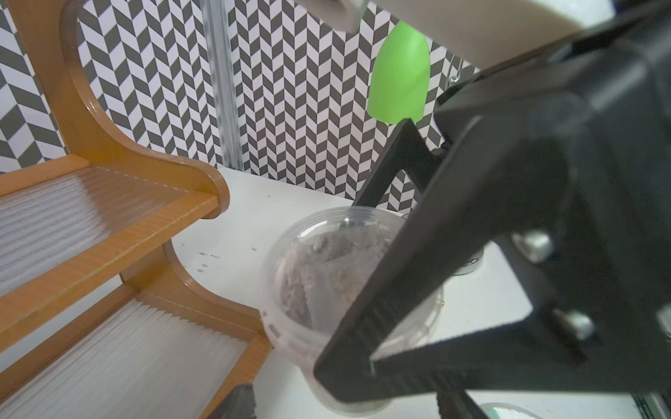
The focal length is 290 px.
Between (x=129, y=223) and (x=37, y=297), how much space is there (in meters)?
0.062

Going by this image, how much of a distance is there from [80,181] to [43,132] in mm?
253

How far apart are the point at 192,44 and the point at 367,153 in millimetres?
381

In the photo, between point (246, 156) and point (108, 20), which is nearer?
point (108, 20)

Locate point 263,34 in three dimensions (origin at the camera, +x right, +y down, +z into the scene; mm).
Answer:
(-135, -305, 542)

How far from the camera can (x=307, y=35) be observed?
20.37 inches

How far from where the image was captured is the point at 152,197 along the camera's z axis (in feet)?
0.651

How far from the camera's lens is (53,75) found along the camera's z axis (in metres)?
0.192

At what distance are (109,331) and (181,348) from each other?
8.0 centimetres

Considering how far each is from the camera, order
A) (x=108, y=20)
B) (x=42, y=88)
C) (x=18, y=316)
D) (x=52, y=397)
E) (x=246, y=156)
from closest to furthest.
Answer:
1. (x=18, y=316)
2. (x=42, y=88)
3. (x=52, y=397)
4. (x=108, y=20)
5. (x=246, y=156)

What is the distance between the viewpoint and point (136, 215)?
7.06 inches

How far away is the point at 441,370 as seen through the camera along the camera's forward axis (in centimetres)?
7.6

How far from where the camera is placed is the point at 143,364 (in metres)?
0.255

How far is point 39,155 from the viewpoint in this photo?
0.360m

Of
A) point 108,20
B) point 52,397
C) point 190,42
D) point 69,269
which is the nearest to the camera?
point 69,269

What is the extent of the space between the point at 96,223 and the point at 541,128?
8.63 inches

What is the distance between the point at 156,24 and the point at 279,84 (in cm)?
21.5

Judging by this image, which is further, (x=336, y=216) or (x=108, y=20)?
(x=108, y=20)

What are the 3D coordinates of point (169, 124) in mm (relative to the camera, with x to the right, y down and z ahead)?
(-303, -144, 517)

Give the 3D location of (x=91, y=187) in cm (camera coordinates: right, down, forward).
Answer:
(-17.7, -1.4, 20.2)

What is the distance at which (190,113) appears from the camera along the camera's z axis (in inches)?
21.79

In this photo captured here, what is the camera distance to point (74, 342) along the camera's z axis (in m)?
0.261
